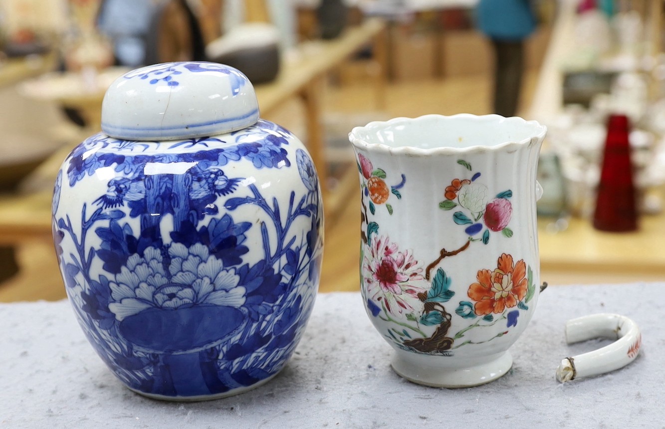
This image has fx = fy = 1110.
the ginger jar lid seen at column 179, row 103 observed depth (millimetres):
582
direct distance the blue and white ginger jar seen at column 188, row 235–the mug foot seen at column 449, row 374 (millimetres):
170
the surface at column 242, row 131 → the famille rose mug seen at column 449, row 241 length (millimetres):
127
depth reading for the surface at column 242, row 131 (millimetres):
603
